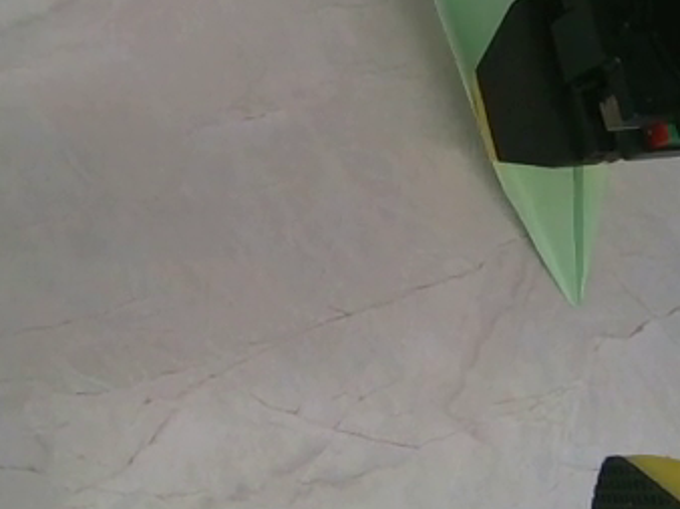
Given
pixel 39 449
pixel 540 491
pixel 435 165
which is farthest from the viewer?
pixel 435 165

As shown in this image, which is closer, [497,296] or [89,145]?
[89,145]

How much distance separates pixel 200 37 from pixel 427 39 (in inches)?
3.92

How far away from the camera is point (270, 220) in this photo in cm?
28.3

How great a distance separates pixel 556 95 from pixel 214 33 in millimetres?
128

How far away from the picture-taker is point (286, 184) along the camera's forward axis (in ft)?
0.949

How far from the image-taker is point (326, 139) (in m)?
0.301

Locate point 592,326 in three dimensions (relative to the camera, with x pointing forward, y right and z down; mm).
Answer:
(323, 98, 28)

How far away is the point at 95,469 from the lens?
0.237 meters

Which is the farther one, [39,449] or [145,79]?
[145,79]

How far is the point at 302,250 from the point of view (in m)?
0.284

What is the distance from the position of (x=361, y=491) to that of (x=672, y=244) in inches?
7.06

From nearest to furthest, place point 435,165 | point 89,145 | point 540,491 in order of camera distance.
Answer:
point 89,145, point 540,491, point 435,165

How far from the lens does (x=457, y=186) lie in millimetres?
318

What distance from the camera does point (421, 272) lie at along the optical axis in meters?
0.300

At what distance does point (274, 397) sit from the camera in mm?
265

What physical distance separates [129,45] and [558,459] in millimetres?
218

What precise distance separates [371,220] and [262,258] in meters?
0.046

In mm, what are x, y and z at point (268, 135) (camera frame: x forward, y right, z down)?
(293, -27, -44)

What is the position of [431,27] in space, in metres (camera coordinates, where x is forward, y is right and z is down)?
(0.337, 0.039, -0.097)

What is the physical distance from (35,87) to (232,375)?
0.120 meters

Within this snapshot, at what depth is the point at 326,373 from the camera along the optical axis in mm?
274

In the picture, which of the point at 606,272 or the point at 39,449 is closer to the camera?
the point at 39,449
